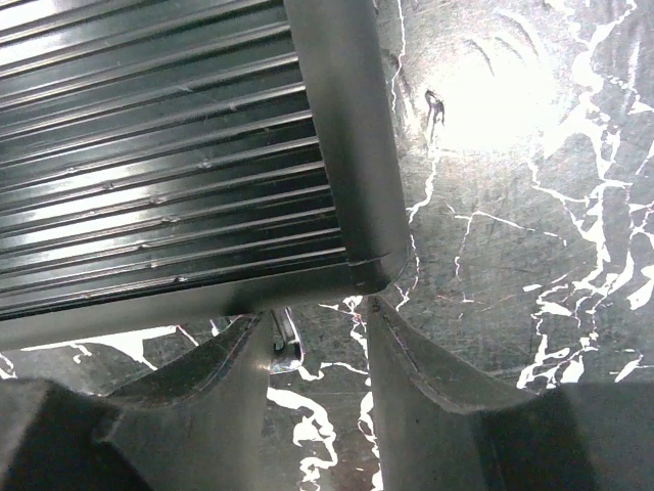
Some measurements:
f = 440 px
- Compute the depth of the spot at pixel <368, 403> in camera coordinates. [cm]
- about 22 centimeters
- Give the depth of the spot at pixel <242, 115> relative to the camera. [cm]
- about 8 centimeters
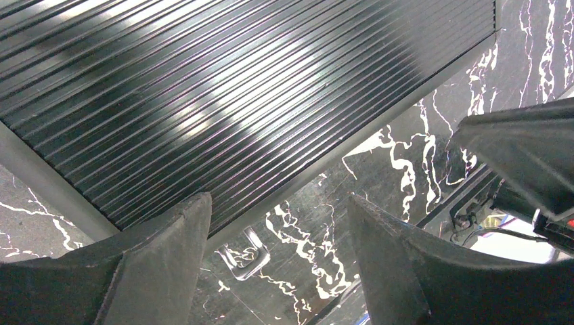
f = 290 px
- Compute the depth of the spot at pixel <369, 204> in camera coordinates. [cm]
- about 13 centimeters
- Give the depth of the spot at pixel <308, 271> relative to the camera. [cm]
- about 31 centimeters
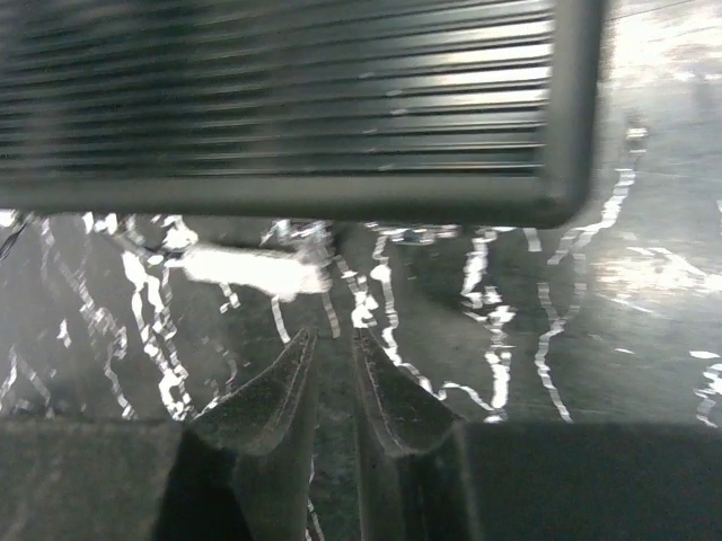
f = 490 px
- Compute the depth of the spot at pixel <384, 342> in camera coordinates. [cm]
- about 22 centimeters
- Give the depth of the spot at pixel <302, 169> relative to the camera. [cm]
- about 15 centimeters
